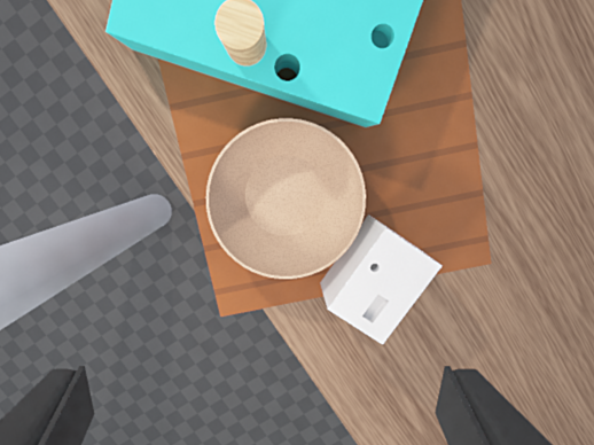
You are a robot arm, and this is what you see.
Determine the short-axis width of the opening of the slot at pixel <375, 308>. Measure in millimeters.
10
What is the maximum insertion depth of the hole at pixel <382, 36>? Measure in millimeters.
22
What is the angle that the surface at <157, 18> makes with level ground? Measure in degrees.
0
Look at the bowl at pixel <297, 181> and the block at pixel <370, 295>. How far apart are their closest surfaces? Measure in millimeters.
8
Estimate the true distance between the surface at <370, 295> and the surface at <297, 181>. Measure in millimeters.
120
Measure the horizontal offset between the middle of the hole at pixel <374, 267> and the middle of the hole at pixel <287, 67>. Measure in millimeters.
154
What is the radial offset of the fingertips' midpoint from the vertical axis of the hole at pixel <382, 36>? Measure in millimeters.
157
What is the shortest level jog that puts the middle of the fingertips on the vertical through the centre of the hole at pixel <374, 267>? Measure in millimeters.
76
